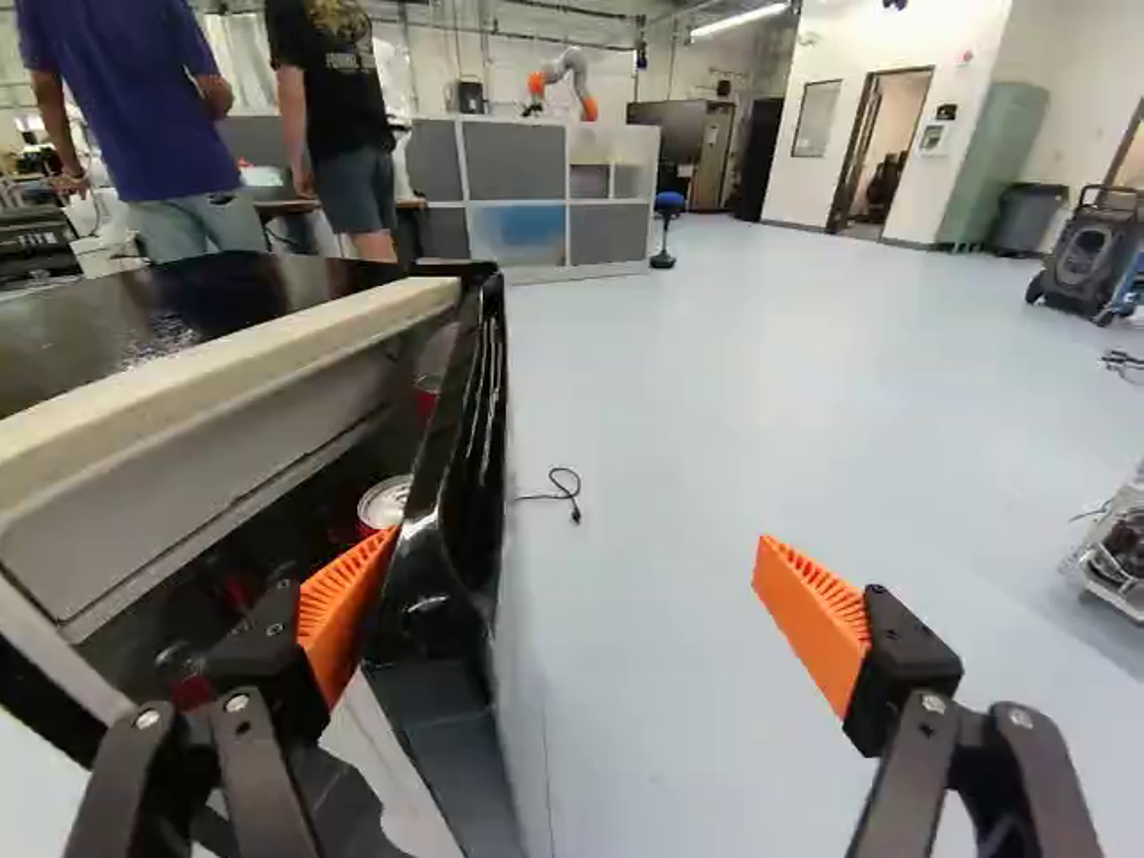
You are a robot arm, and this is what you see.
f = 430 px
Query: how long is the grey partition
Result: roughly 0.79m
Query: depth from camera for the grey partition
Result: roughly 3.38m
